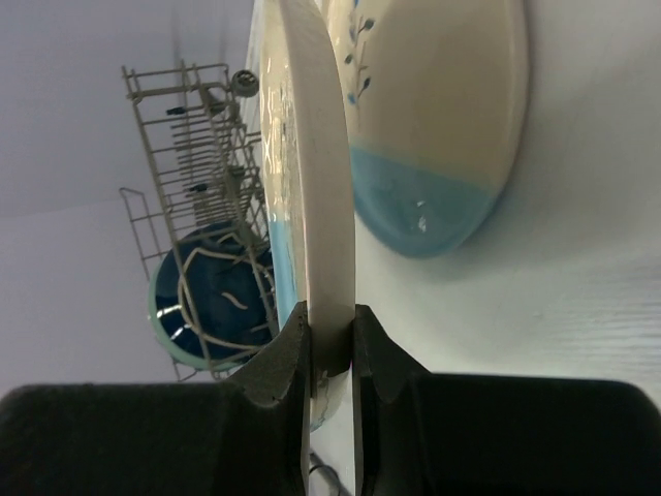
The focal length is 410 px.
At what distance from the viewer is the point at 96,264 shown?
36.64 inches

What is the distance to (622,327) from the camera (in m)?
0.154

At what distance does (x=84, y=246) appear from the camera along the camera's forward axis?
929mm

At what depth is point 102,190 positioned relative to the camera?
867 mm

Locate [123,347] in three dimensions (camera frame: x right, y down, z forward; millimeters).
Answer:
(-484, 221, 919)

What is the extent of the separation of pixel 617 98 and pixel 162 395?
16.3 cm

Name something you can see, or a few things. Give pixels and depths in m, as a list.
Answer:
- twig plate [328,155]: 0.107 m

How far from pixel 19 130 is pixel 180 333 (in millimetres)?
397

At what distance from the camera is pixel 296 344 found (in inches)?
4.02

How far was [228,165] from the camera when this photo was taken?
19.57 inches

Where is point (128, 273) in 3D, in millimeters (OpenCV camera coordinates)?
(-486, 53, 948)

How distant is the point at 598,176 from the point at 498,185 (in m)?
0.044

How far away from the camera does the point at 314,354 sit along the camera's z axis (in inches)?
4.56

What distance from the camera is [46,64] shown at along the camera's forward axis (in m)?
0.477

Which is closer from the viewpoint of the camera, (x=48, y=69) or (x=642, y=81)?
(x=642, y=81)

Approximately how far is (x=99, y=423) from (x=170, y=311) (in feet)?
1.567

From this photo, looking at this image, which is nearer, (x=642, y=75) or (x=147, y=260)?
(x=642, y=75)

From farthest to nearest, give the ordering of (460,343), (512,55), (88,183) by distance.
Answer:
(88,183) > (460,343) > (512,55)
